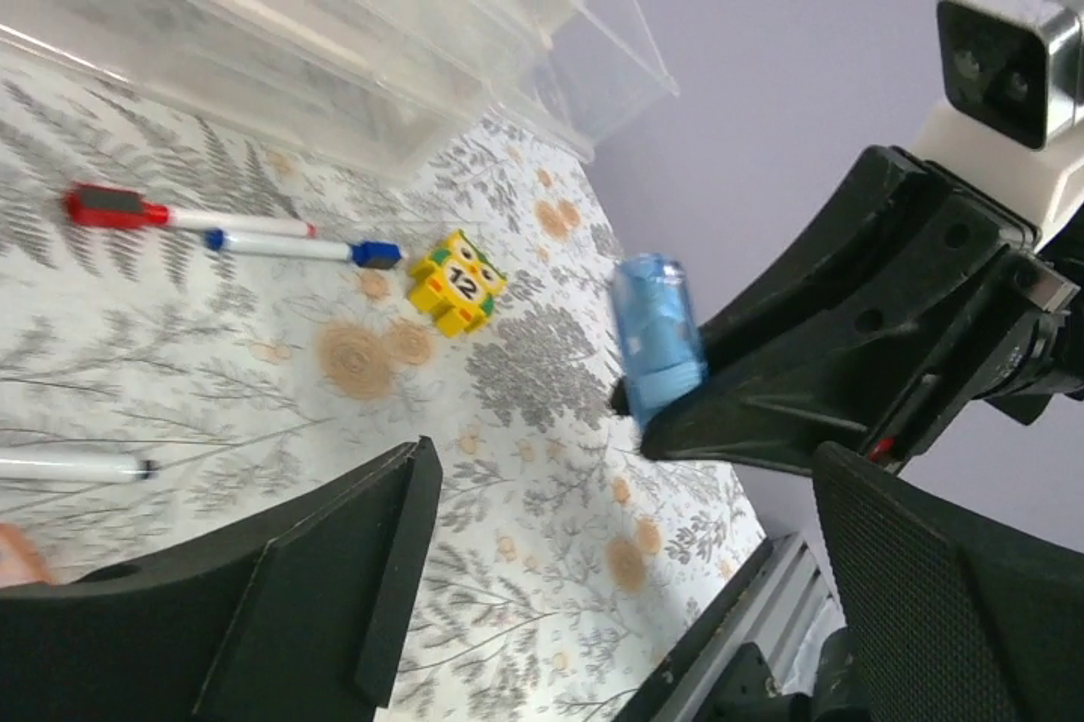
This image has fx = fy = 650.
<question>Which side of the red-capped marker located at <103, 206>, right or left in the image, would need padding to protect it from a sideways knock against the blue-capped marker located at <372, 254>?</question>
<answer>right</answer>
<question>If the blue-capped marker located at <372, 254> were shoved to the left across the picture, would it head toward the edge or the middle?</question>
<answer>the edge</answer>
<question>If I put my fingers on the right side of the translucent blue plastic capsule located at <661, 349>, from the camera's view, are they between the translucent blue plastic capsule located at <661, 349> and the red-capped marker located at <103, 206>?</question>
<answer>no</answer>
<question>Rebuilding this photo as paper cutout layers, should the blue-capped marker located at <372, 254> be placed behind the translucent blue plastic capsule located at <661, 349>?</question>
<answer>yes</answer>
